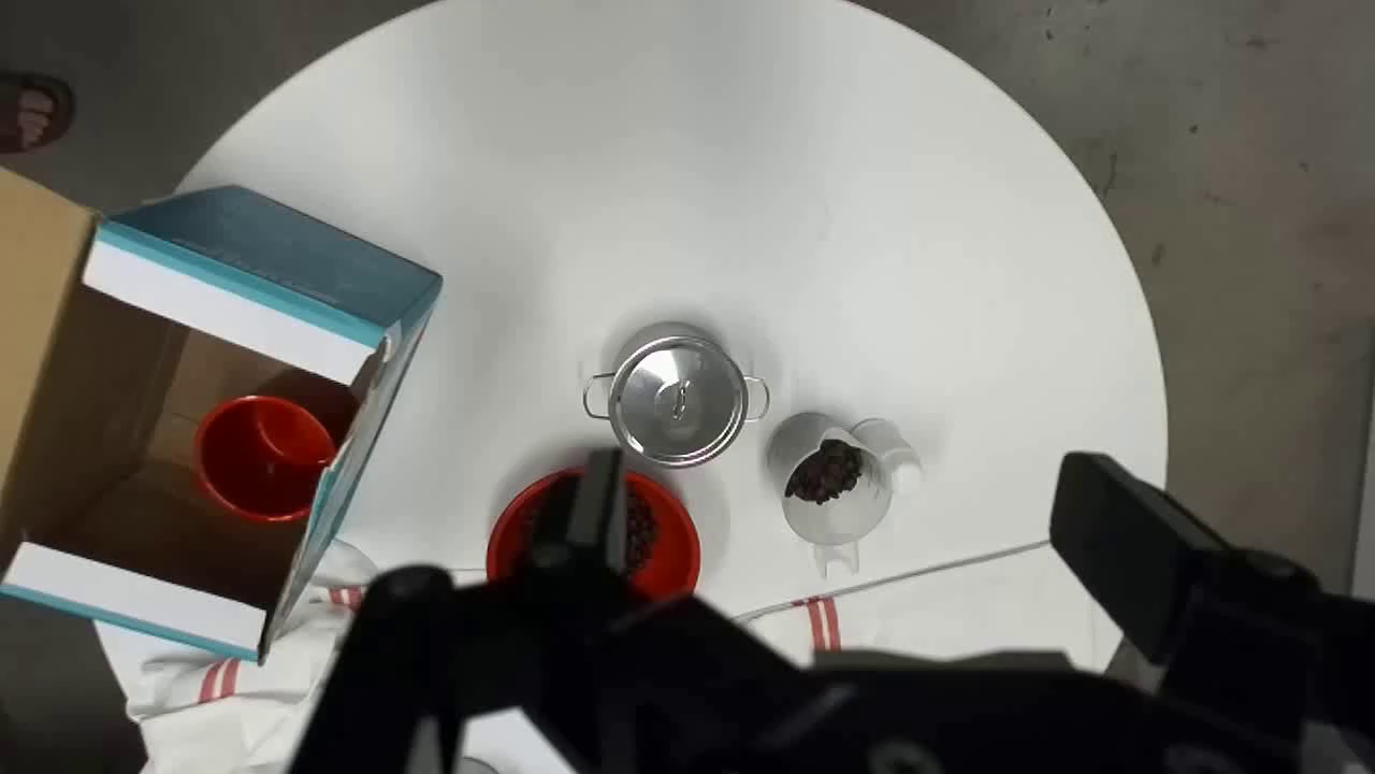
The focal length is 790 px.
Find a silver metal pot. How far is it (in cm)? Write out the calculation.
Pixel: (680, 385)
Endpoints: (631, 449), (720, 347)
Size in pixels = √((720 - 631)² + (449 - 347)²) = 135 px
Real size ≈ 9.7 cm
Distance from the camera = focal length · real size / size in pixels = 790 · 9.7 / 135 = 56.8 cm
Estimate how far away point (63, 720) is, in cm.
148.3
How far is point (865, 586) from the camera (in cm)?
70.2
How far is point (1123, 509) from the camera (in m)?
0.139
